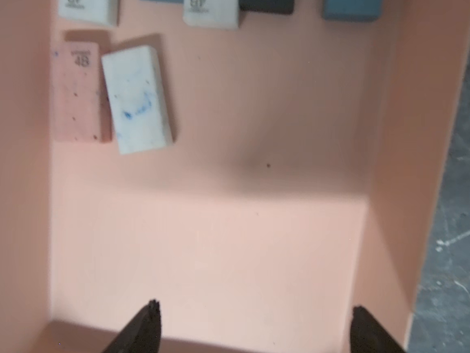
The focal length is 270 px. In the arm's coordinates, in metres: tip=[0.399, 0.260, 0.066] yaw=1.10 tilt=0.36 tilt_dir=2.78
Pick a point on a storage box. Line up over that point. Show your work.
Storage box: pixel (220, 239)
Where the gripper would land: (265, 252)
Offset right in the picture ≈ -0.024 m
Offset up in the picture ≈ 0.006 m
Picture right, in the arm's axes = (cos(yaw), sin(yaw)) = (cos(1.10), sin(1.10)) = (0.454, 0.891)
Picture up, in the arm's axes = (-sin(yaw), cos(yaw)) = (-0.891, 0.454)
Move = offset right × picture right + offset up × picture up = -0.024 × (0.454, 0.891) + 0.006 × (-0.891, 0.454) = (-0.016, -0.019) m
New position = tip + move = (0.399, 0.260) + (-0.016, -0.019) = (0.383, 0.241) m
Length of the move = √((-0.016)² + (-0.019)²) = 0.025 m
Lined up before the move (within 0.02 m)? 0.025 ≥ 0.02, so no
